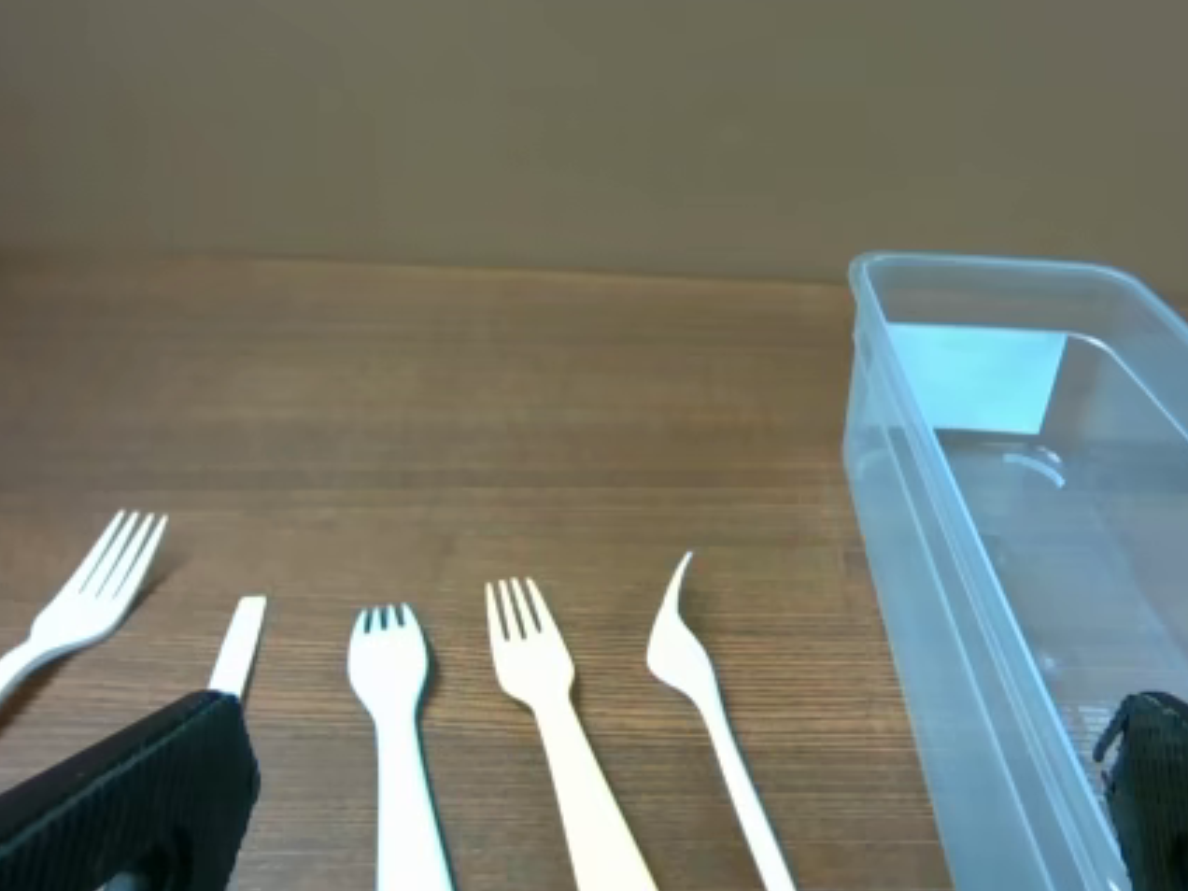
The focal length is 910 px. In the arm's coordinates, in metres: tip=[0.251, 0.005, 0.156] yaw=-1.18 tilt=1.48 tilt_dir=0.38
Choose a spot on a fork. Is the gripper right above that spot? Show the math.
Fork: pixel (85, 612)
Spot straight below the gripper: below the image
Error right in the image ≈ -0.211 m
Error up in the image ≈ 0.180 m
Image right, in the arm's axes = (cos(yaw), sin(yaw)) = (cos(-1.18), sin(-1.18)) = (0.381, -0.925)
Image up, in the arm's axes = (-sin(yaw), cos(yaw)) = (0.925, 0.381)
Move = error right × image right + error up × image up = -0.211 × (0.381, -0.925) + 0.180 × (0.925, 0.381) = (0.086, 0.264) m
New position = tip + move = (0.251, 0.005) + (0.086, 0.264) = (0.337, 0.269) m
Length of the move = √(0.086² + 0.264²) = 0.278 m
Lined up (within 0.02 m)? 0.278 ≥ 0.02, so no
